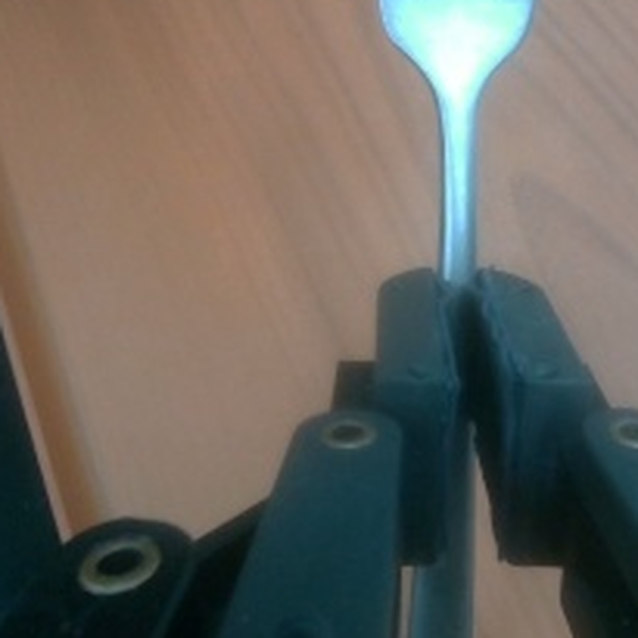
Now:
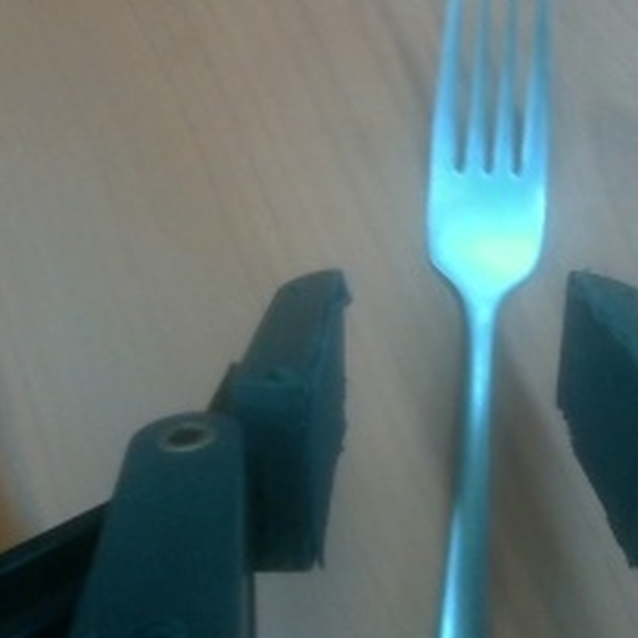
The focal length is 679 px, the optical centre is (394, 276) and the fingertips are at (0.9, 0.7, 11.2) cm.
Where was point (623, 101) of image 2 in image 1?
[537, 172]
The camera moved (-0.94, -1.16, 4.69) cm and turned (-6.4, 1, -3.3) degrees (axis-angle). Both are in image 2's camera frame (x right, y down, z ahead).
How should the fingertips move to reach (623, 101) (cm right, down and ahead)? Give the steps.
Same point in image 1: (537, 172)
Lens distortion: small
Corrected for the turn = (537, 172) rotated by (6.4, -1, 3.3) degrees = (536, 102)
Shift in x = 536 - 623 = -87 px
Pixels from centre = 536 - 394 = 142 px
Depth = (focal length · move right - pixels from centre · move ahead) / shift = (679 · (-0.94) - 142 · 4.69) / (-87) = (-638.26 - 665.98) / (-87) = -1304.24 / (-87) = 15.0 cm
Right of the camera = (x - centre x) · depth / focal length = (623 - 394) · 15.0 / 679 = 5.1 cm
Down from the camera = (y - centre y) · depth / focal length = (101 - 276) · 15.0 / 679 = -3.9 cm
From the fingertips = (right, down, depth) - fingertips = (5.1, -3.9, 15.0) - (0.9, 0.7, 11.2) = (4.2, -4.6, 3.8) cm
If I closed now, would that point be between the fingertips? no
